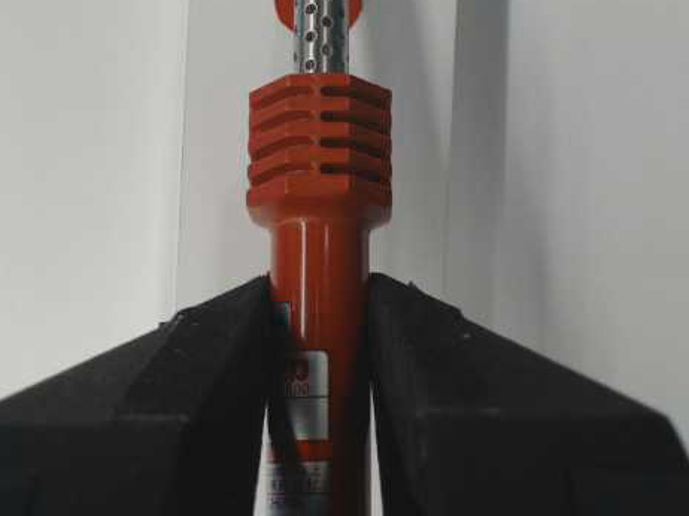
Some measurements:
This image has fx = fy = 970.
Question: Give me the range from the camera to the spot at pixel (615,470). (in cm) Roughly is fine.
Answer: 8cm.

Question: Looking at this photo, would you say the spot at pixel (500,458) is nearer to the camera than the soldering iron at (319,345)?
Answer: Yes.

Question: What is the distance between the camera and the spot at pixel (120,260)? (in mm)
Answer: It's about 217mm away.

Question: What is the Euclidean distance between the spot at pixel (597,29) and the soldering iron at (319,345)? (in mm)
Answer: 115mm

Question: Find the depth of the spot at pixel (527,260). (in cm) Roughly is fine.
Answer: The depth is 22cm.

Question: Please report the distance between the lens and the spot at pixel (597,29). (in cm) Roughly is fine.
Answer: About 22cm from the camera.

